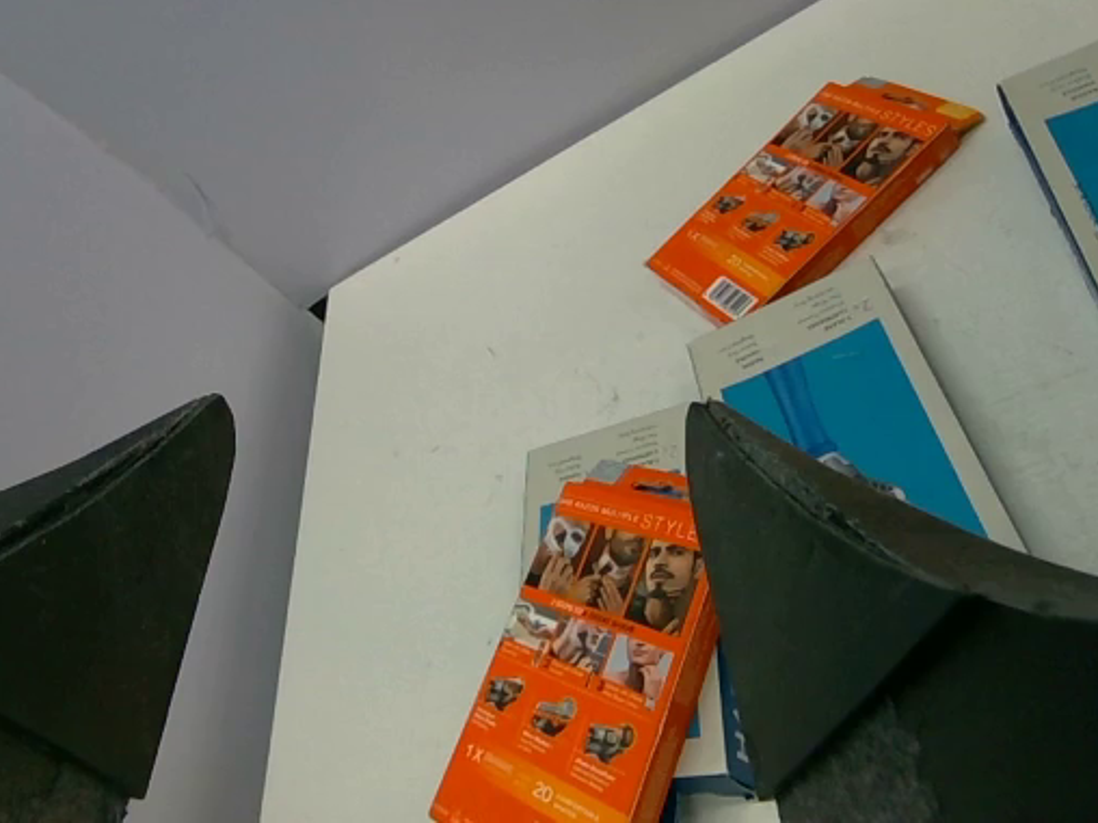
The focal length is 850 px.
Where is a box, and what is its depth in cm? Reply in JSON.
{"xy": [1096, 115], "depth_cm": 42.2}
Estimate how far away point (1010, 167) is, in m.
0.474
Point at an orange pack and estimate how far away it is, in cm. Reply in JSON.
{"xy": [573, 731], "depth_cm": 37.3}
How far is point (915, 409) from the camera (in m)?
0.390
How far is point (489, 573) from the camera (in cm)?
53.1
